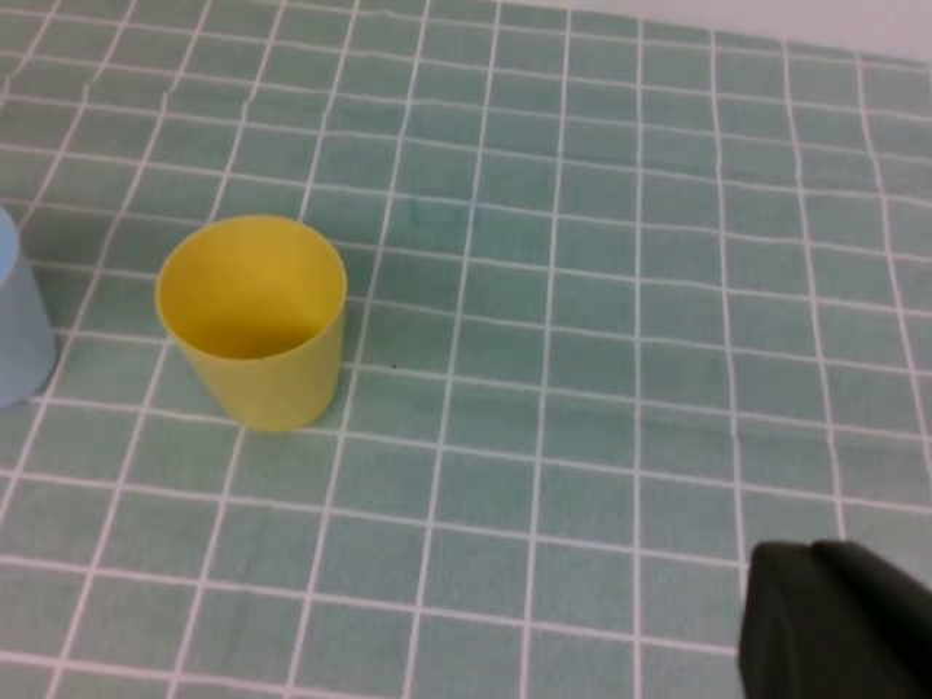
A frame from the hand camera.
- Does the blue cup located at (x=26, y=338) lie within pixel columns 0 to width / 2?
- yes
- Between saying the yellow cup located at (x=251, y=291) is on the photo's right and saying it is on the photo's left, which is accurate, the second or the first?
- the second
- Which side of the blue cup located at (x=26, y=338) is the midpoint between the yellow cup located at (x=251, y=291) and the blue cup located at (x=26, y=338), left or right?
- right
